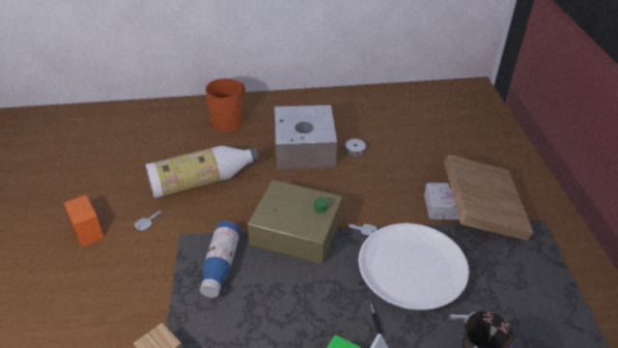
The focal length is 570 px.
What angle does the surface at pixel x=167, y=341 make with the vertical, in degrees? 90°
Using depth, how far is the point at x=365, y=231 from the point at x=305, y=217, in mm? 119 mm
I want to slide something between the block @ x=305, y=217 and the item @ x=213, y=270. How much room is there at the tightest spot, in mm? 17 mm
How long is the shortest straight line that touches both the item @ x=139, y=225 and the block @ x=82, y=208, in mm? 56 mm
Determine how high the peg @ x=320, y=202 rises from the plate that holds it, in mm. 16 mm
